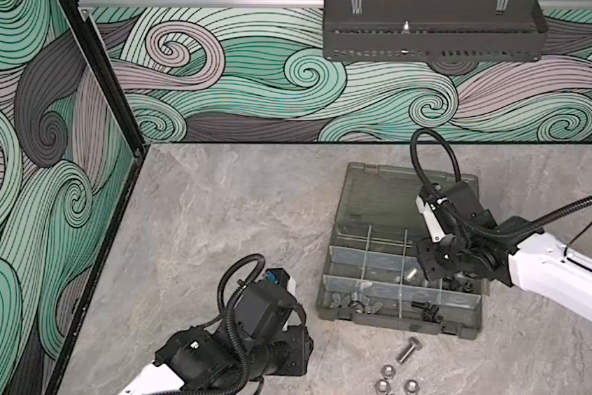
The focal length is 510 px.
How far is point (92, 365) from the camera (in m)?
0.896
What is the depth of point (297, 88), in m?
1.160
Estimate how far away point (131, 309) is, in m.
0.959
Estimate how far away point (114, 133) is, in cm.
118.1
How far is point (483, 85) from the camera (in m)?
1.159
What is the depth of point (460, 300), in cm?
94.6
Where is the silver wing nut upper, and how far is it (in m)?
(360, 303), 0.954 m
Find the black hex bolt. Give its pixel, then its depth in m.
(431, 312), 0.939 m
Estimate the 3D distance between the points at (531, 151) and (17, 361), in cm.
112.5
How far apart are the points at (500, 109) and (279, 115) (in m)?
0.531
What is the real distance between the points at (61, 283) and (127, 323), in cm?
15.8
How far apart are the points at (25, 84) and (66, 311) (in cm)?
43.0
